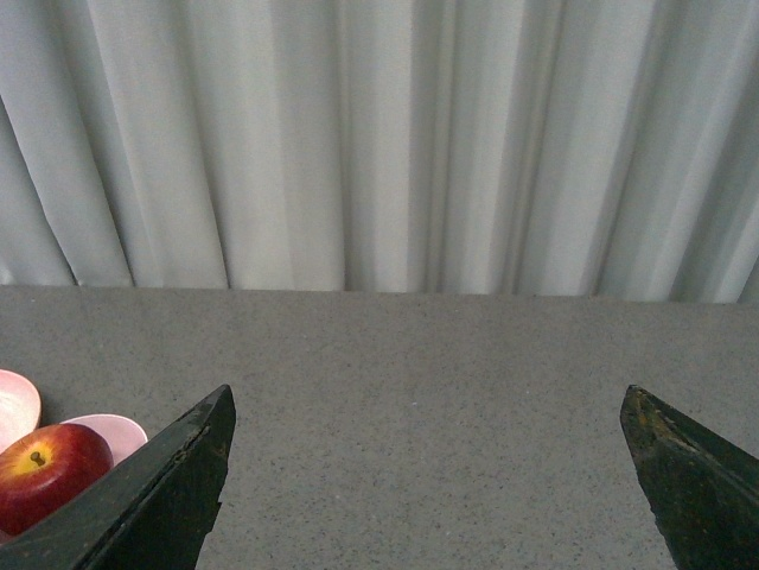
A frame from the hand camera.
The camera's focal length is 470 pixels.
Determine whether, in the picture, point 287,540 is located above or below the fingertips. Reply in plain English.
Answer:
In the picture, point 287,540 is below the fingertips.
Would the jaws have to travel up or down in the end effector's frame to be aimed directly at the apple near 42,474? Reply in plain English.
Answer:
To aim directly at the apple near 42,474, the end effector must shift, in its own frame, down.
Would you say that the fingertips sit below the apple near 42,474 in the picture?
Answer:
No.
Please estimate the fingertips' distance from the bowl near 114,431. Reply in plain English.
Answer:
Distance from the claw tips to the bowl near 114,431 is estimated at 41 centimetres.
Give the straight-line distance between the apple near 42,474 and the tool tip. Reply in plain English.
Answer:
The separation between the fingertips and the apple near 42,474 measures 34 centimetres.
